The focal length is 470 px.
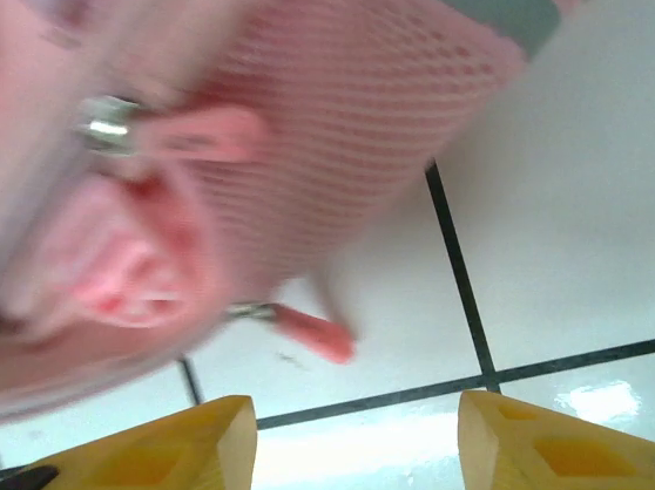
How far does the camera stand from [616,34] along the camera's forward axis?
0.120 meters

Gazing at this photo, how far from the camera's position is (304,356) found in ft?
0.504

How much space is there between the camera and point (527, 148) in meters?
0.129

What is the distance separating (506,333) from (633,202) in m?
0.051

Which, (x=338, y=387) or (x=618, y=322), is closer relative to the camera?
(x=618, y=322)

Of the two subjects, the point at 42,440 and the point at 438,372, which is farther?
the point at 42,440

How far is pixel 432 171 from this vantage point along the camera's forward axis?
0.447ft

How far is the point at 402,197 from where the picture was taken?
0.139 metres

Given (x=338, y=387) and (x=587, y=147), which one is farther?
(x=338, y=387)

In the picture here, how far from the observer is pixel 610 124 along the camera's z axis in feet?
0.403

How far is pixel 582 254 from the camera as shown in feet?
0.422

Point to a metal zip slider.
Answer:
[108,126]

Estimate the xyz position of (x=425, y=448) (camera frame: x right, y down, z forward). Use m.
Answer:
(0.032, 0.065, 0.147)

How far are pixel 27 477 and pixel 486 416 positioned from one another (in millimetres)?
68

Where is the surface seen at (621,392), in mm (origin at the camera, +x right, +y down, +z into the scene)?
(85, 43, 130)

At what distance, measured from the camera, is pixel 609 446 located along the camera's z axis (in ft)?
0.214

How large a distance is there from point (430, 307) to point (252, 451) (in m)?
0.071

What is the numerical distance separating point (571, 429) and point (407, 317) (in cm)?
7.5
